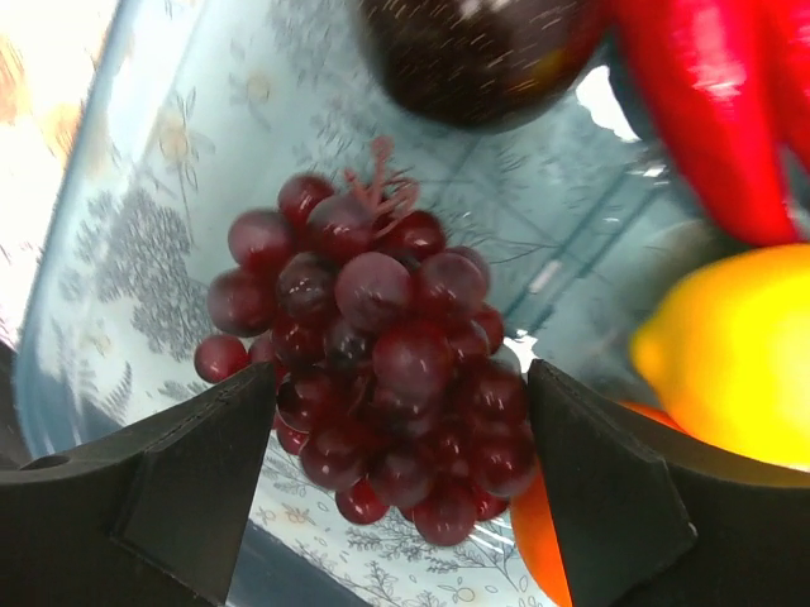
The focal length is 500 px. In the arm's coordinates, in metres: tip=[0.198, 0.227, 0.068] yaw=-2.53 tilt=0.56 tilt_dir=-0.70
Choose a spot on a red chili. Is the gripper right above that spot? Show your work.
Red chili: pixel (692, 53)
Spot straight below the gripper: (400, 372)
Gap right in the image ≈ 0.072 m
Gap up in the image ≈ 0.087 m
Image right, in the arm's axes = (cos(yaw), sin(yaw)) = (cos(-2.53), sin(-2.53)) = (-0.819, -0.574)
Image up, in the arm's axes = (-sin(yaw), cos(yaw)) = (0.574, -0.819)
Move = gap right × image right + gap up × image up = 0.072 × (-0.819, -0.574) + 0.087 × (0.574, -0.819) = (-0.009, -0.113) m
New position = tip + move = (0.198, 0.227) + (-0.009, -0.113) = (0.189, 0.114) m
Length of the move = √((-0.009)² + (-0.113)²) = 0.113 m
Lined up (within 0.02 m)? 0.113 ≥ 0.02, so no
